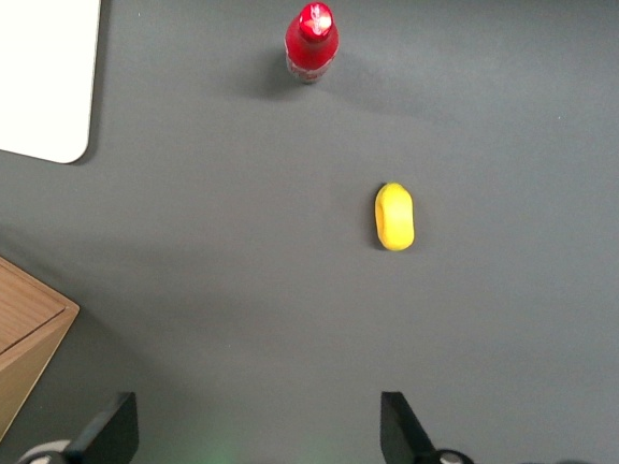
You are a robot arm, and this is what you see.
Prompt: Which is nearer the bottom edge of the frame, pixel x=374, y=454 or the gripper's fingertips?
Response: pixel x=374, y=454

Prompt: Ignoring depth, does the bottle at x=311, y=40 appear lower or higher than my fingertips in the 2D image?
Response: higher

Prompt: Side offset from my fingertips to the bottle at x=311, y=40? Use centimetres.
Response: 3.4 right

